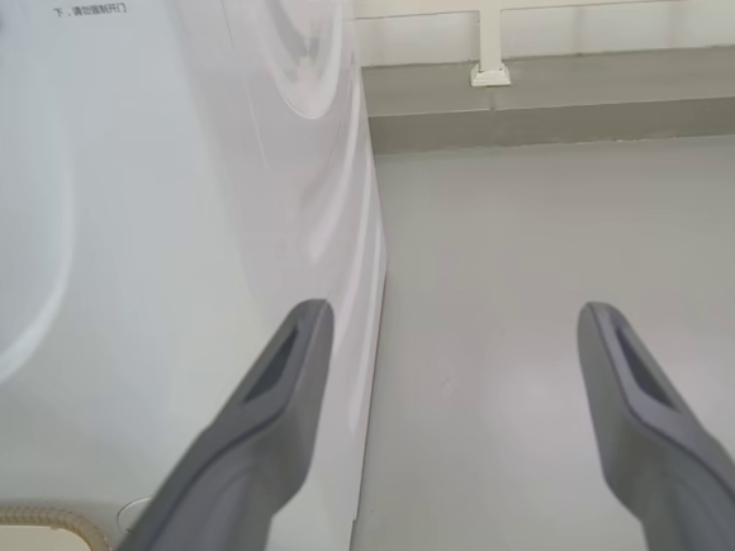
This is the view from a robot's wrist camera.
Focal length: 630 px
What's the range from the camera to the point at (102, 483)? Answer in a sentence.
I'd estimate 448 mm.
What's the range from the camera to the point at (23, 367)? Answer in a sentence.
I'd estimate 382 mm.
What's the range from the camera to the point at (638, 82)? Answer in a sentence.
I'd estimate 1081 mm.
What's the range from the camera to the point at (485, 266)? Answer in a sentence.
I'd estimate 831 mm.
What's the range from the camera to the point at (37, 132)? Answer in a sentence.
I'd estimate 308 mm.
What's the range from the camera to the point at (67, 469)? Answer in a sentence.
I'd estimate 441 mm.
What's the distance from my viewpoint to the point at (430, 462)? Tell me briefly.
Around 600 mm.
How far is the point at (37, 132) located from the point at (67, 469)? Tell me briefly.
Around 243 mm.
